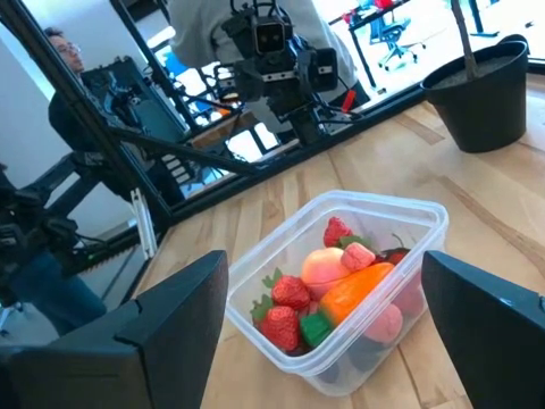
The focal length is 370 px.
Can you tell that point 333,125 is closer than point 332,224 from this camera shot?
No

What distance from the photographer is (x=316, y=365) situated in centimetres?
22.3

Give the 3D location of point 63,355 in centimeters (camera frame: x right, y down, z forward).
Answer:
(-2.3, 1.7, 4.2)

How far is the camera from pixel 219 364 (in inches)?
14.46

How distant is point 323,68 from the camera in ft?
1.800

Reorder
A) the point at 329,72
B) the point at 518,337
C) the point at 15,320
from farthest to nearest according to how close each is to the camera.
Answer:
the point at 15,320, the point at 329,72, the point at 518,337

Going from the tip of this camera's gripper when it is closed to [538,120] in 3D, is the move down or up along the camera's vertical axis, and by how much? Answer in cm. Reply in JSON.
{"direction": "up", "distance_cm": 12.5}

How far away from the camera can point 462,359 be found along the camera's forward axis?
0.084 m

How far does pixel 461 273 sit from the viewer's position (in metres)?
0.085

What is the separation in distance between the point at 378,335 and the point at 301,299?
78mm

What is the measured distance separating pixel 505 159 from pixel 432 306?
39.4 centimetres

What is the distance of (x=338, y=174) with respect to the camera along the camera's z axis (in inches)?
24.00

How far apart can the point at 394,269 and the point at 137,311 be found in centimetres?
21.3

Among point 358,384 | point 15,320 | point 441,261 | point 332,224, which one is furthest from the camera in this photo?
point 15,320

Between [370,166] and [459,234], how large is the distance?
0.246 metres

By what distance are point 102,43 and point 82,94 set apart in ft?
11.712

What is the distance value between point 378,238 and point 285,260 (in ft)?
0.317

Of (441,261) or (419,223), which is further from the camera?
(419,223)

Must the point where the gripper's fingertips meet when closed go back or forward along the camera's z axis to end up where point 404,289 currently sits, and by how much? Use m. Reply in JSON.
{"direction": "forward", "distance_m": 0.149}

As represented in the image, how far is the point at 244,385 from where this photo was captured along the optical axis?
327 millimetres

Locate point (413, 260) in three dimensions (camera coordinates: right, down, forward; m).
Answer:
(0.099, 0.039, 0.250)

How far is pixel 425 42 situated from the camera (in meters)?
4.418

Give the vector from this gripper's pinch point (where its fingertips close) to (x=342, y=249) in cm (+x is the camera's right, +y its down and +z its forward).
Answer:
(5.0, 2.5, 25.1)

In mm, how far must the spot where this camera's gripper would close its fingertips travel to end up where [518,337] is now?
51

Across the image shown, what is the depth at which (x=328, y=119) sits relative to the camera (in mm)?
754

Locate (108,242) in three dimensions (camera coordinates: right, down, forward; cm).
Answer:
(-37.9, 8.8, 88.7)

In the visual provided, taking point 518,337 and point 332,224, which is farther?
point 332,224
